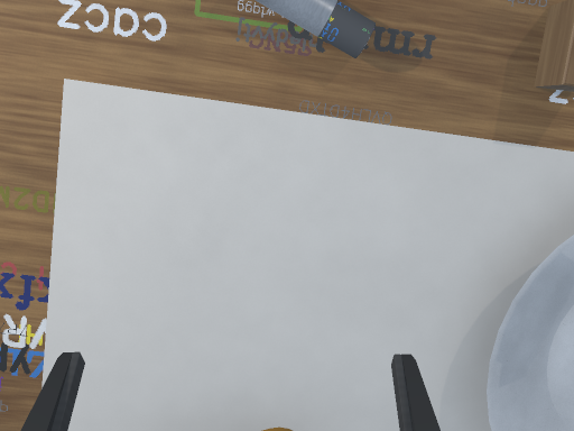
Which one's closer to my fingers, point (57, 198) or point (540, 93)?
point (57, 198)
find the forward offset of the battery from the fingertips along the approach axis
about 20.9 cm
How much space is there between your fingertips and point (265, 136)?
about 20.8 cm
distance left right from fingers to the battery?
3.2 cm right
